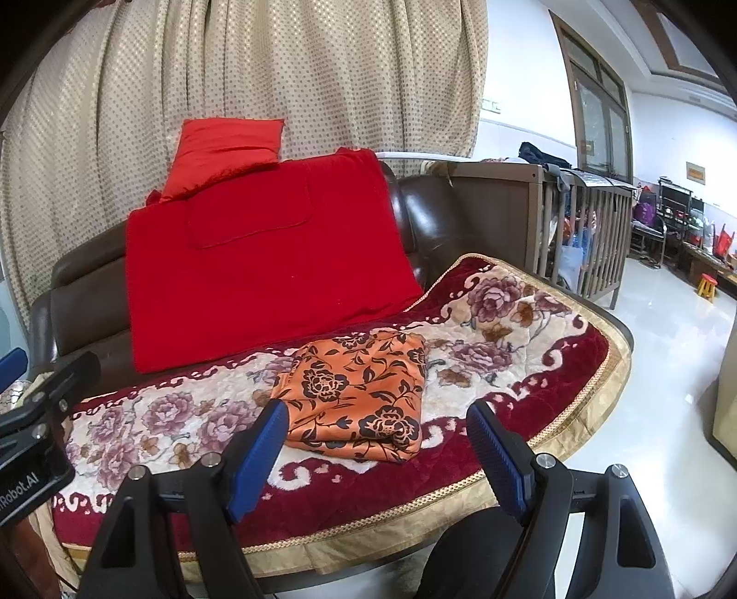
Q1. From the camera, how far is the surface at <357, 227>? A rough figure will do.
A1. ~32 in

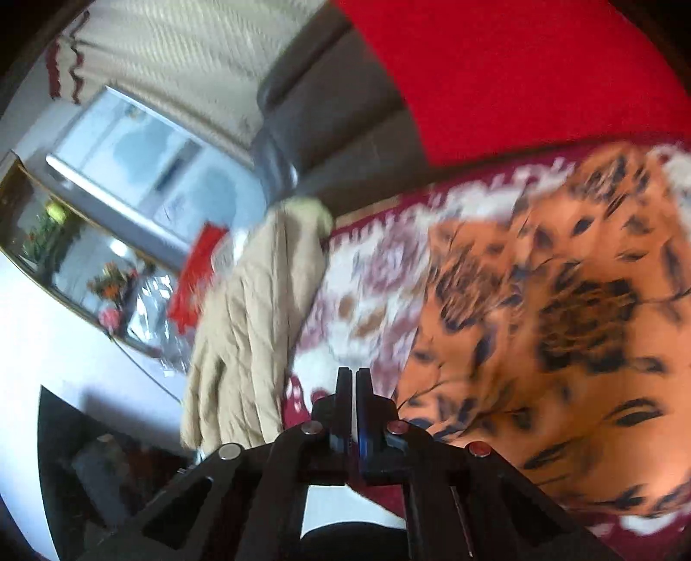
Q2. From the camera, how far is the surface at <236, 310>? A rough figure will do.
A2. ~18 in

